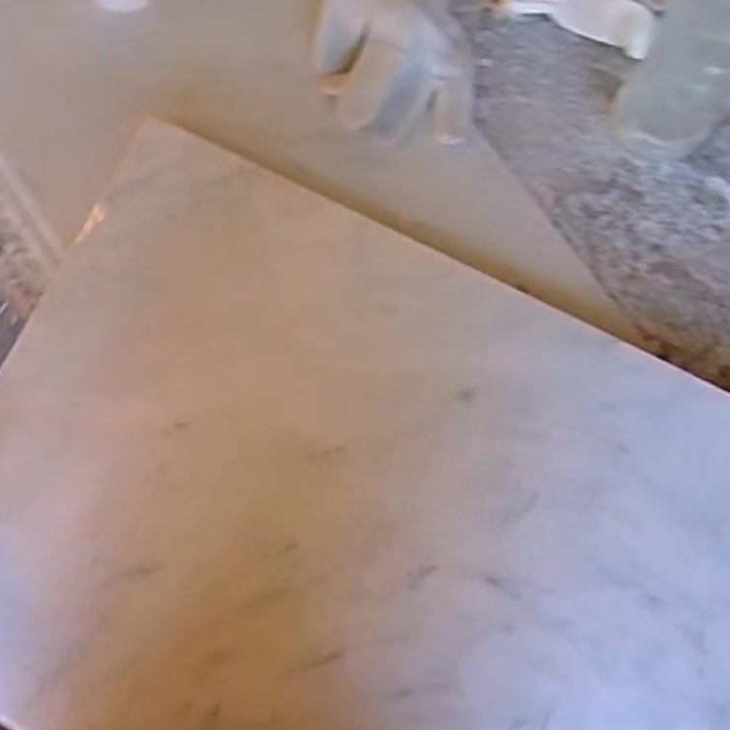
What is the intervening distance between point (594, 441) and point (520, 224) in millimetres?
162

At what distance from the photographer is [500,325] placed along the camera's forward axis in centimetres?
47.7

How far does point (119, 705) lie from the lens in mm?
465

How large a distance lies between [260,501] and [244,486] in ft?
0.048

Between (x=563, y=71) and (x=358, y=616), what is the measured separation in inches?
16.61

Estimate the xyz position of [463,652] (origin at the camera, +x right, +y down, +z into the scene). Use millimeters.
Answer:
(60, 176, 455)

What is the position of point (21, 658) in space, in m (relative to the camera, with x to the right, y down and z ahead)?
(-0.219, 0.186, 0.468)

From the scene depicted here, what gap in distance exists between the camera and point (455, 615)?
18.03 inches

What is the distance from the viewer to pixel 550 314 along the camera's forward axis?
47.4cm

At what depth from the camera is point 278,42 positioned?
53.1 cm

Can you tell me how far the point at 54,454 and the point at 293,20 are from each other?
1.177ft

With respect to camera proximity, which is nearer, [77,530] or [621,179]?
[77,530]

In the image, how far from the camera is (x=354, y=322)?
49.0 cm

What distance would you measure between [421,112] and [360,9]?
0.288 feet

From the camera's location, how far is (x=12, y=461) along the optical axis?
0.491 metres

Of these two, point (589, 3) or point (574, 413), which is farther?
point (589, 3)

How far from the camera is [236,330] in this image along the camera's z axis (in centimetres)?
49.6

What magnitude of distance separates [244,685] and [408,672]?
0.335 ft

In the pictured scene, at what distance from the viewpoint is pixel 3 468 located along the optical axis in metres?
0.490

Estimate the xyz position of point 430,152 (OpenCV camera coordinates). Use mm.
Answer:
(47, -154, 520)

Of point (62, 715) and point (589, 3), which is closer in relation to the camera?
point (62, 715)
